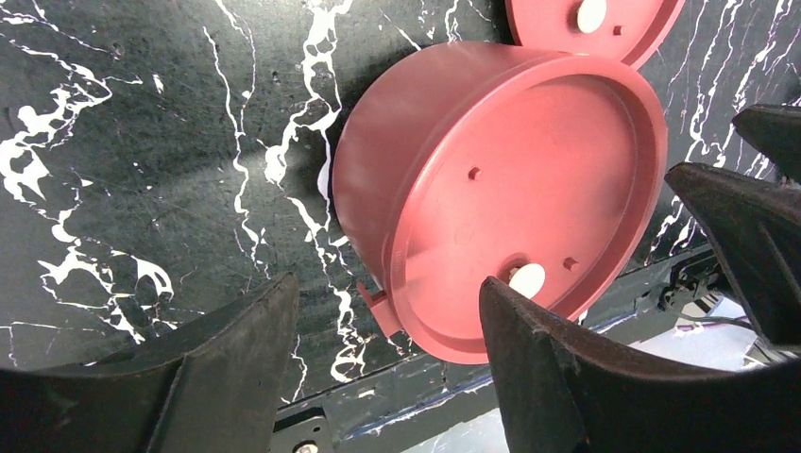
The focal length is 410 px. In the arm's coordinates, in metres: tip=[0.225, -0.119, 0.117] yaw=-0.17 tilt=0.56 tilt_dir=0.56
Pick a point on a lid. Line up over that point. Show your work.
Lid: pixel (529, 200)
Spot straight below the gripper: (373, 261)
Error right in the picture ≈ 0.073 m
Error up in the picture ≈ 0.013 m
Picture right, in the arm's axes = (cos(yaw), sin(yaw)) = (cos(-0.17), sin(-0.17)) = (0.986, -0.169)
Picture up, in the arm's axes = (-sin(yaw), cos(yaw)) = (0.169, 0.986)
Move = error right × picture right + error up × picture up = 0.073 × (0.986, -0.169) + 0.013 × (0.169, 0.986) = (0.074, 0.000) m
New position = tip + move = (0.225, -0.119) + (0.074, 0.000) = (0.299, -0.119) m
Distance to move = √(0.074² + 0.000²) = 0.074 m
Lined up to begin with (within 0.02 m)? 0.074 ≥ 0.02, so no
